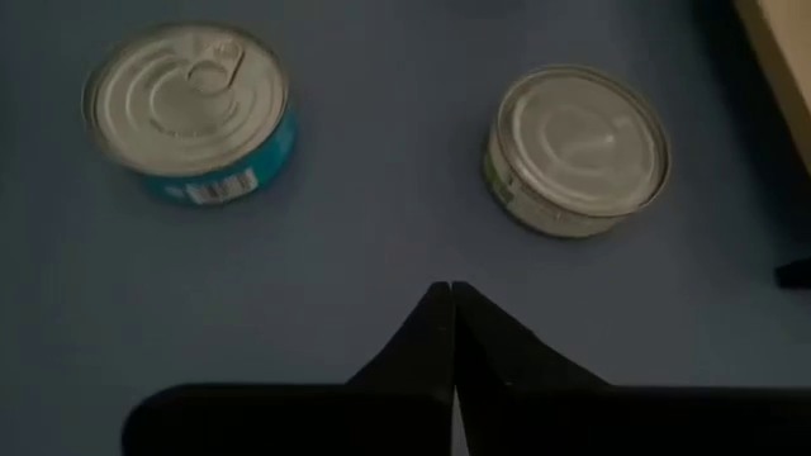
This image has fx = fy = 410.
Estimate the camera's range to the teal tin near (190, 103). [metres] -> It's about 0.182 m away.
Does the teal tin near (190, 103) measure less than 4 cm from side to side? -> No.
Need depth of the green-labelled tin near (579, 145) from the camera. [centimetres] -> Roughly 19.5 cm from the viewpoint.
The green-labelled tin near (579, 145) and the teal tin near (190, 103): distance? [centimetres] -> Just about 18.0 cm.
